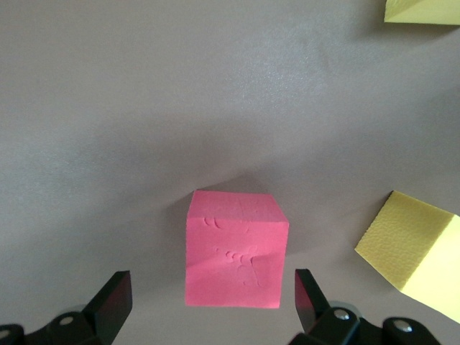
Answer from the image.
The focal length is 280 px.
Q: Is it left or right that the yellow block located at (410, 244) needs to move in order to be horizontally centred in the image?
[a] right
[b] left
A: [b] left
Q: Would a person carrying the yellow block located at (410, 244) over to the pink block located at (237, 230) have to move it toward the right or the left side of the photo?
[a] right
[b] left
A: [b] left
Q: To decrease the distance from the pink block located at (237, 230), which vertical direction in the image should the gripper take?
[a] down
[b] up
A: [b] up
